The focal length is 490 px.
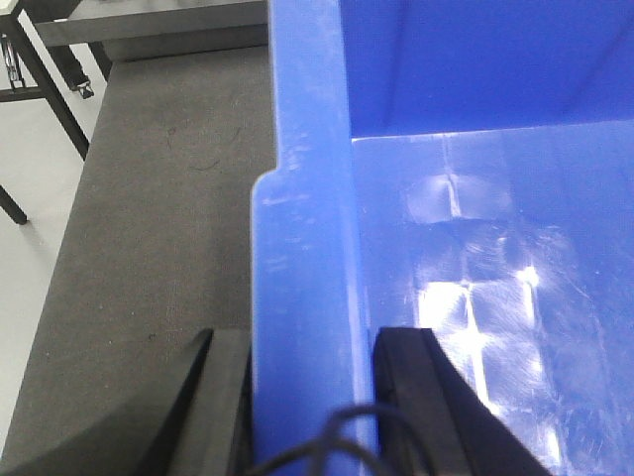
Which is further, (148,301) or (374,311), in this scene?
(148,301)

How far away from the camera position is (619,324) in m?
0.264

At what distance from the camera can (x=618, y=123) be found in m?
0.306

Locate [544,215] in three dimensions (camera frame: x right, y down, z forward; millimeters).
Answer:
(141, 0, 291)

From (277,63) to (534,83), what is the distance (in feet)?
0.674

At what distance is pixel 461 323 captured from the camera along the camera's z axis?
0.877 ft

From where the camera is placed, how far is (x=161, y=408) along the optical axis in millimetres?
77

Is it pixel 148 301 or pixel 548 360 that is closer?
pixel 548 360

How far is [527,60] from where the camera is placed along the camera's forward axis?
0.256 m

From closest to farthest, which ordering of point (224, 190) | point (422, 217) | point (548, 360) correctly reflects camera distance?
point (548, 360), point (422, 217), point (224, 190)

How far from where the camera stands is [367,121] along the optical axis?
0.988 ft

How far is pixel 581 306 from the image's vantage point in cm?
26.9

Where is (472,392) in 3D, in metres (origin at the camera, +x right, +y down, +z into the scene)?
(0.028, 0.030, 0.083)

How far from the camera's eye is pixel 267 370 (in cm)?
8.9

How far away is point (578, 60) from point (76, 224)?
0.588 metres

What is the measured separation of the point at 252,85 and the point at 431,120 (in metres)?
0.513

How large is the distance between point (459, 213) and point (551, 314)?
0.242 ft

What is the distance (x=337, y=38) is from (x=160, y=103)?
69.9 cm

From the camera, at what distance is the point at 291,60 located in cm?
12.3

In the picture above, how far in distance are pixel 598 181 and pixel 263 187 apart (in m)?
0.267

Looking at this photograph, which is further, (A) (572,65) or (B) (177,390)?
(A) (572,65)

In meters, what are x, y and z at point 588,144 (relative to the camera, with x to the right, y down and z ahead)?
(0.175, -0.045, 0.305)

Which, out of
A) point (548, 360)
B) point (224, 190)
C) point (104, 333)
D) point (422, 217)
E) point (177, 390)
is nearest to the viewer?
point (177, 390)
